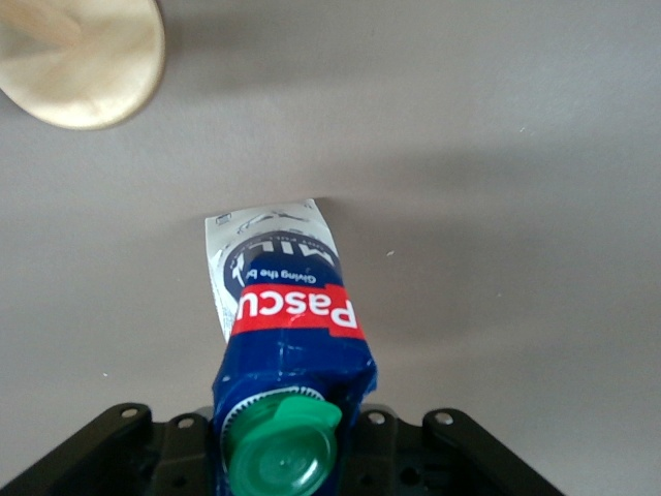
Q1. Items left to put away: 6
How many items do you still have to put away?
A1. I still have 6 items to put away.

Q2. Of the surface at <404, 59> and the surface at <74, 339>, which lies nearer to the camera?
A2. surface at <404, 59>

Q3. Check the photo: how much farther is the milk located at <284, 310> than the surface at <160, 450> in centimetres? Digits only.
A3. 2.6

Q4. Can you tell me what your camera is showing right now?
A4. My black gripper is around a blue, red and white milk packet with a green cap, above a plain greyish surface with a round pale wooden object in the top left corner.

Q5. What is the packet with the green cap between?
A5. Your two black gripper fingers.

